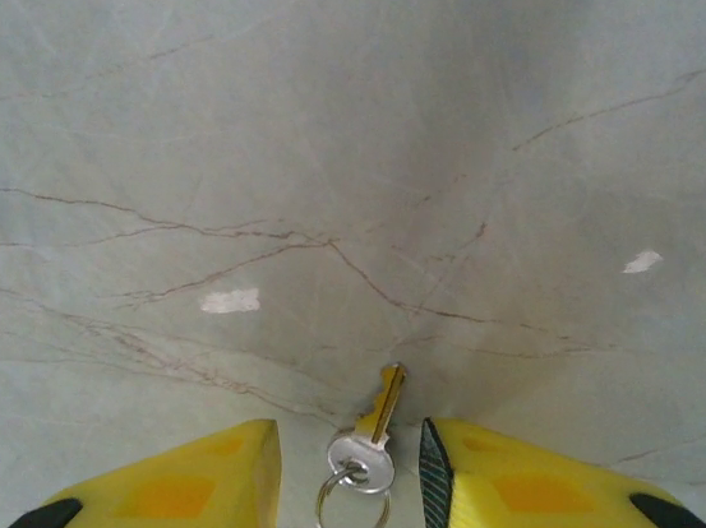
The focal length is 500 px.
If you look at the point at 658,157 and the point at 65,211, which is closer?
the point at 658,157

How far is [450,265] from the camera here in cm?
8.0

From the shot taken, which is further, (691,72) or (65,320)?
(65,320)

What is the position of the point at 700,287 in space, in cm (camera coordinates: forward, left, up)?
(7.3, -5.0, -0.3)

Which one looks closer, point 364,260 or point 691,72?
point 691,72

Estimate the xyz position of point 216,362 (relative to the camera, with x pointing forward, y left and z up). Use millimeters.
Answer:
(98, 27, -19)

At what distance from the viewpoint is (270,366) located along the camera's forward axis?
3.75 inches

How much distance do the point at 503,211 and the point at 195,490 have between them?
0.06m

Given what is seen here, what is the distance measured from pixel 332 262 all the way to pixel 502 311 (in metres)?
0.03

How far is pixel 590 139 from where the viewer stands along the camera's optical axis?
68 mm

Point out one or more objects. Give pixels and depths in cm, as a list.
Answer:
- key (373, 438): 9.5 cm

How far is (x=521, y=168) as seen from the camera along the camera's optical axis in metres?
0.07

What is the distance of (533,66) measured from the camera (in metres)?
0.07

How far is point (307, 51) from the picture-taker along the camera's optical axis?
0.228 ft

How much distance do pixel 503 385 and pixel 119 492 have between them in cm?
6.2

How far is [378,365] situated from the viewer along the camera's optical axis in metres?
0.09

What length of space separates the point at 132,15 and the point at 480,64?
51 mm

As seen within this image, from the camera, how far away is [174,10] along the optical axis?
2.78 inches
